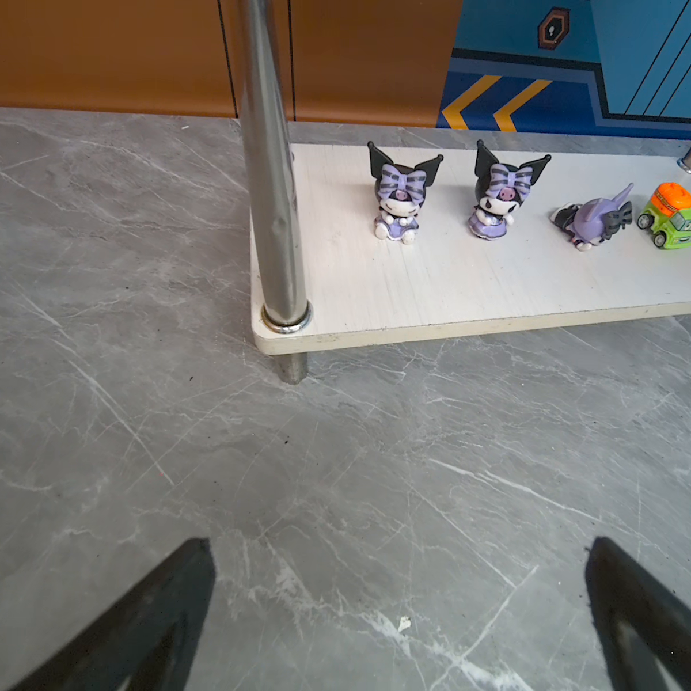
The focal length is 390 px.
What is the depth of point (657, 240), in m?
0.346
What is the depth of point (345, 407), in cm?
28.4
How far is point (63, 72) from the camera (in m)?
0.425
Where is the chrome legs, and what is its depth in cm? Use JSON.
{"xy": [273, 181], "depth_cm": 16.2}
